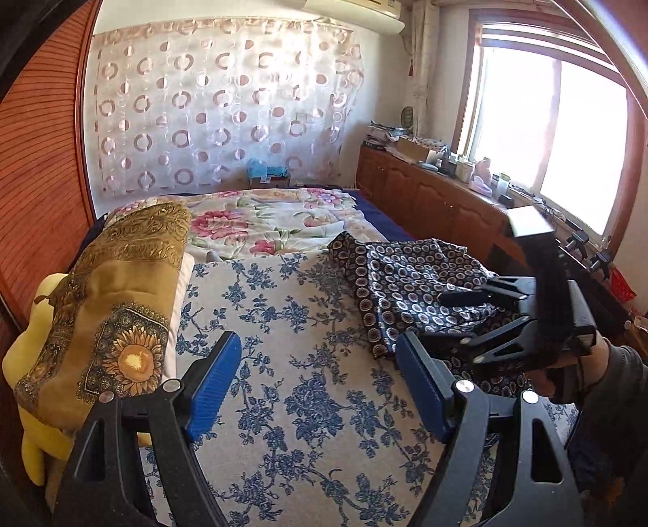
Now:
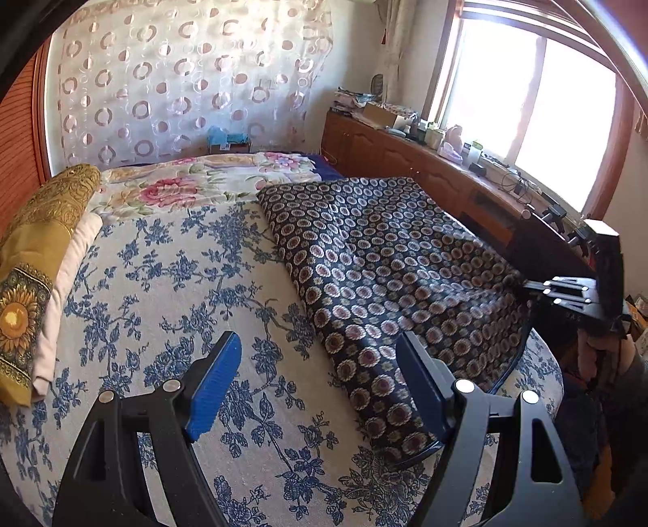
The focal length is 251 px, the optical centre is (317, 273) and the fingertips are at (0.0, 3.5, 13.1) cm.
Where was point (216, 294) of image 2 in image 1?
[332, 335]
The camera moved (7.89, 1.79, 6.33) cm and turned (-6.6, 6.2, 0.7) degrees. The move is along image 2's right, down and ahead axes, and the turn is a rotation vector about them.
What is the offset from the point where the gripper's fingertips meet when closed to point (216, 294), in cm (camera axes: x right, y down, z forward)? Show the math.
Match in image 1: (332, 335)
Lens distortion: too large to triangulate
Estimated depth ~ 21.2 cm
Right of the camera ~ -9.1 cm
Down from the camera ~ 1.9 cm
From the fingertips = (right, down, depth) - fingertips = (-9.1, 1.9, 21.2) - (0.0, 3.5, 13.1) = (-9.1, -1.6, 8.1) cm
Would the fingertips close on that exact spot? no
